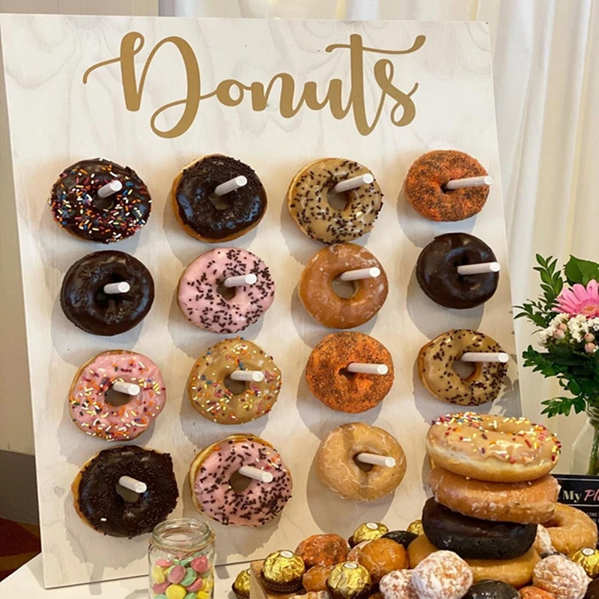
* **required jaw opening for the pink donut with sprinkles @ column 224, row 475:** 9.2cm
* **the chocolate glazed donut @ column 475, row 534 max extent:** 8.4cm
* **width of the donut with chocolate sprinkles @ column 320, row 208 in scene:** 8.5cm
